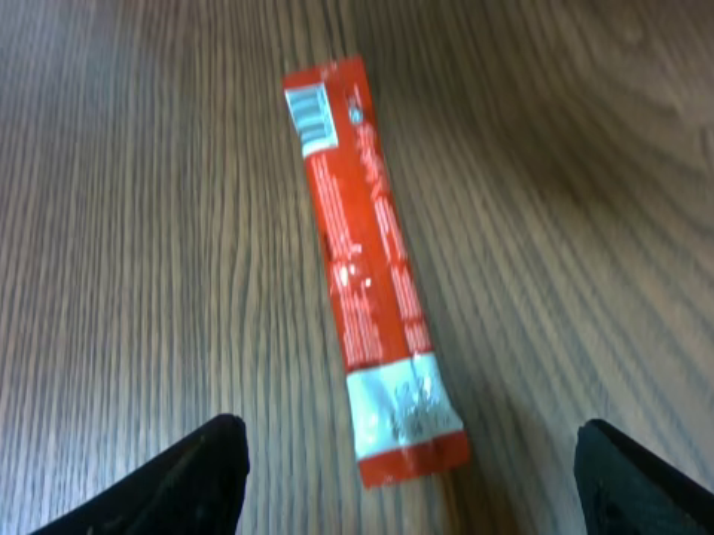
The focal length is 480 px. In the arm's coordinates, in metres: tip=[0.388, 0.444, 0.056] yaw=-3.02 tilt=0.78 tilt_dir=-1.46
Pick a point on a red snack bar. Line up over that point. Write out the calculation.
Red snack bar: pixel (411, 445)
Spot straight below the gripper: (414, 442)
Gap right in the image ≈ -0.001 m
Gap up in the image ≈ -0.001 m
Image right, in the arm's axes = (cos(yaw), sin(yaw)) = (cos(-3.02), sin(-3.02)) = (-0.993, -0.121)
Image up, in the arm's axes = (-sin(yaw), cos(yaw)) = (0.121, -0.993)
Move = gap right × image right + gap up × image up = -0.001 × (-0.993, -0.121) + (-0.001) × (0.121, -0.993) = (0.001, 0.001) m
Goal = tip + move = (0.388, 0.444) + (0.001, 0.001) = (0.389, 0.445) m
Length of the move = √(0.001² + 0.001²) = 0.001 m
Already lined up (within 0.02 m)? 0.001 < 0.02, so yes
